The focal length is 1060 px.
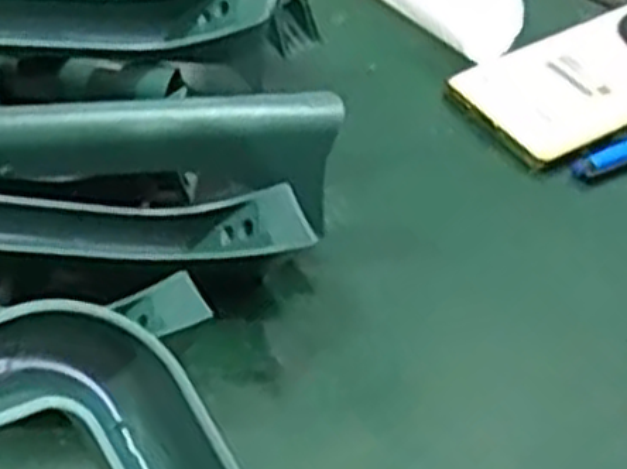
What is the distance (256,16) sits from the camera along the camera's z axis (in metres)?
0.440

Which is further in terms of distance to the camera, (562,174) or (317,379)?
(562,174)

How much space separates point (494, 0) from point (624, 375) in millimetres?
247

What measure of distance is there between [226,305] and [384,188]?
0.109m

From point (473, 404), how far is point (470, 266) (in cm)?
8.1

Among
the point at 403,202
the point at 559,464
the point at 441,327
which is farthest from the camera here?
the point at 403,202

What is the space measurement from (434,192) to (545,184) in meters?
0.056

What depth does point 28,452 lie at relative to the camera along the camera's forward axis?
0.380 m

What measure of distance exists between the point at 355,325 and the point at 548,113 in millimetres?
172

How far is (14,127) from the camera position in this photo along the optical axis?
0.403 meters

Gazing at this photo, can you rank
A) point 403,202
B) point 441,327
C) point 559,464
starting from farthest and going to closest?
point 403,202
point 441,327
point 559,464

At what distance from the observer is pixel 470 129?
545 mm

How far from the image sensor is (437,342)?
17.44 inches

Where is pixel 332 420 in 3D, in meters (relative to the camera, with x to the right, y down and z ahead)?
(0.007, 0.070, 0.403)

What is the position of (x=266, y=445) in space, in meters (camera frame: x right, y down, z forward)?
(-0.017, 0.077, 0.388)

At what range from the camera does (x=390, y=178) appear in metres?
0.515

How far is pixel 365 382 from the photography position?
1.382 feet

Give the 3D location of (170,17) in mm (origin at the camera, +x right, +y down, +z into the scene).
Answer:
(-62, -94, 457)

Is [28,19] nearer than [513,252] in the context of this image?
Yes

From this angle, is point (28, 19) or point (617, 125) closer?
point (28, 19)

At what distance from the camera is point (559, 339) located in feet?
1.487

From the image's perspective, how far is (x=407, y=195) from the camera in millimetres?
510

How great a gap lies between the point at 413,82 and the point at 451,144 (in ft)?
0.150
